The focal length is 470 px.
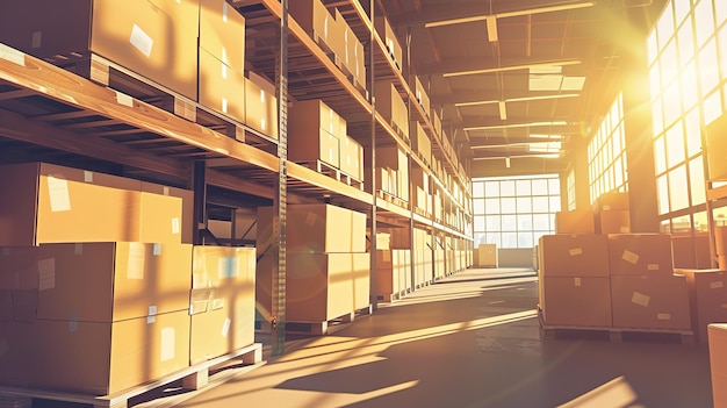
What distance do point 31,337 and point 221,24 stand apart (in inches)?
94.6

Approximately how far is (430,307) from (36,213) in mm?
6344

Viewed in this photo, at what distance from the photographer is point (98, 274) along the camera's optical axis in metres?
2.54

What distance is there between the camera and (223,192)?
5.91 m

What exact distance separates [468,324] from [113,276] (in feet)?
15.0

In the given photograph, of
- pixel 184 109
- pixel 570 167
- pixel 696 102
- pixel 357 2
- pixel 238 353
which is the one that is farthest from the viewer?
pixel 570 167

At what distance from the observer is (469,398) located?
2971mm

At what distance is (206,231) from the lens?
4371mm

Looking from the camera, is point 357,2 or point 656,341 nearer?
point 656,341

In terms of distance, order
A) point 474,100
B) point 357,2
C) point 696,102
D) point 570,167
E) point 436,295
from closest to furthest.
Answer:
point 357,2, point 696,102, point 436,295, point 474,100, point 570,167

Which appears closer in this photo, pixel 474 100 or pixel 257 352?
pixel 257 352

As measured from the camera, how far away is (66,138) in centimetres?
304

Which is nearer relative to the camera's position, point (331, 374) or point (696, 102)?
point (331, 374)

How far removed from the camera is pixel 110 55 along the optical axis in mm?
2498

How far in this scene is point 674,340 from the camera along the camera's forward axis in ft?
16.1

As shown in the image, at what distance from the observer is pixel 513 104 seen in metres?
17.8

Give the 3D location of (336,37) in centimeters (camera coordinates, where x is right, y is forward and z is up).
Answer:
(-34, 585, 208)

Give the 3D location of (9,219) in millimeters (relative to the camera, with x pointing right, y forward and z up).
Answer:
(-1917, 2535, -82)

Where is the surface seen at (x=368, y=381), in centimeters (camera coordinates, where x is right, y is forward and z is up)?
(4, 336, -128)

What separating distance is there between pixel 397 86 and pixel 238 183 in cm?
569

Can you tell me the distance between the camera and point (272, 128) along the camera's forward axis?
4.21 metres

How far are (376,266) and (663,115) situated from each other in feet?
23.3

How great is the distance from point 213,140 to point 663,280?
472 cm
